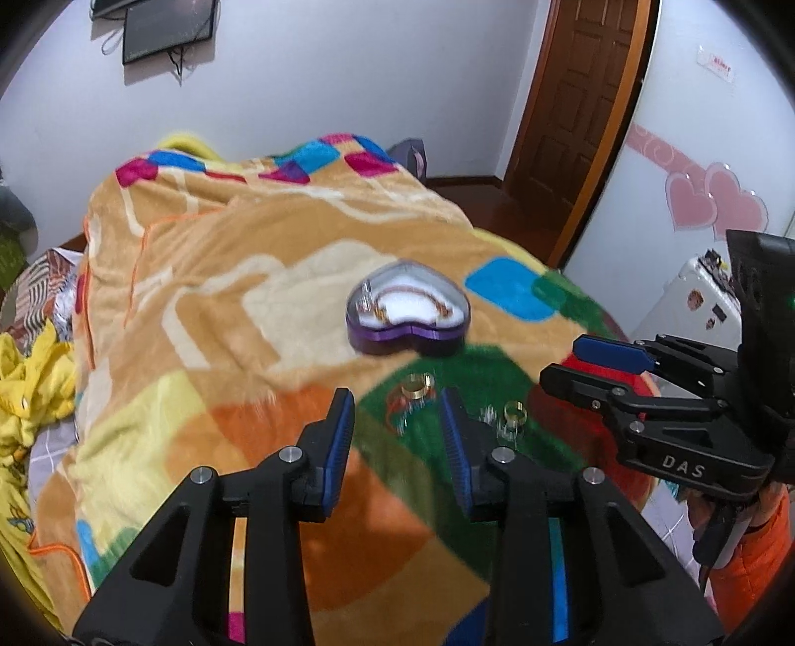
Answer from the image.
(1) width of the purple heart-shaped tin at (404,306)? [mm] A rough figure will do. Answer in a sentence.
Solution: In reality, the purple heart-shaped tin at (404,306) is 100 mm wide.
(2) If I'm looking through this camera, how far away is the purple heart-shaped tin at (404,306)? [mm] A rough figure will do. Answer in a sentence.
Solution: The image puts the purple heart-shaped tin at (404,306) at a depth of 266 mm.
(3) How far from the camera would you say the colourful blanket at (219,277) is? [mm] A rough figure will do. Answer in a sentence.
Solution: The colourful blanket at (219,277) is at a depth of 280 mm.
